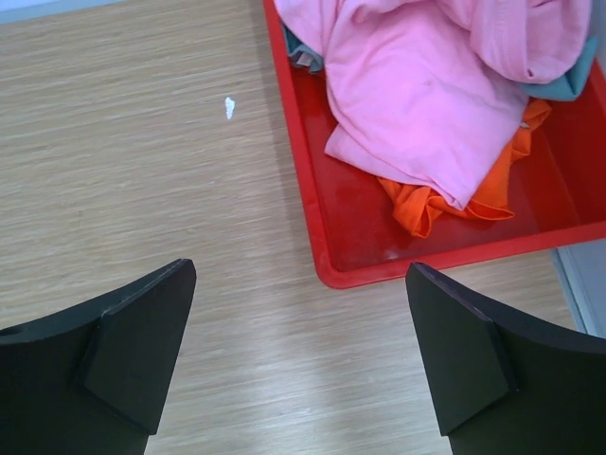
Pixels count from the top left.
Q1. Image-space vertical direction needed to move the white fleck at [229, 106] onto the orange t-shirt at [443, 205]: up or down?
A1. down

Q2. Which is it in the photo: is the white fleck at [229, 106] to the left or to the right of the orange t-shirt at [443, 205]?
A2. left

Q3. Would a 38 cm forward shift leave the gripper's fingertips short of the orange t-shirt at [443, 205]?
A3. no

